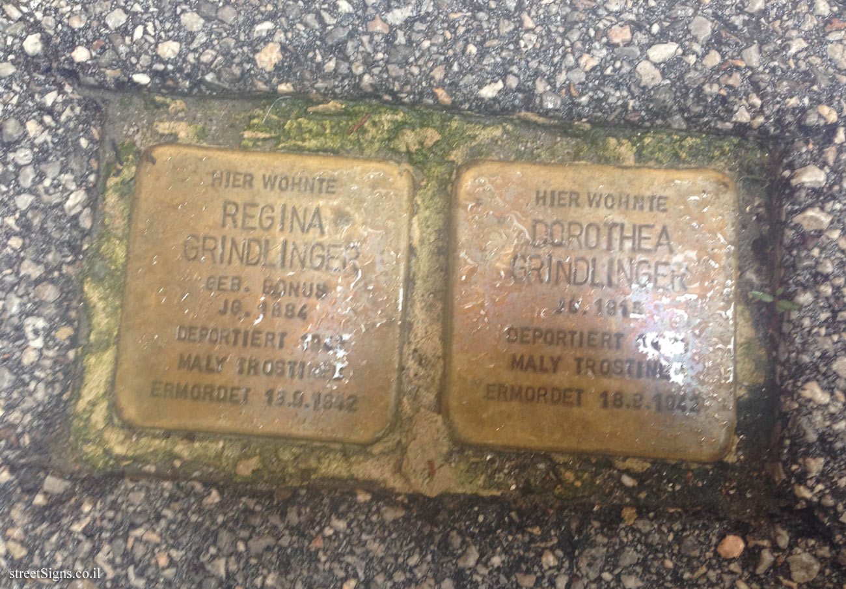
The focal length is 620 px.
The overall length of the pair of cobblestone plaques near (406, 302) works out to 22.4 centimeters.
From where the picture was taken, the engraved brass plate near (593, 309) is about 21.1 centimeters away.
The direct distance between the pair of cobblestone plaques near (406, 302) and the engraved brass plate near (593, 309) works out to 6.4 centimeters.
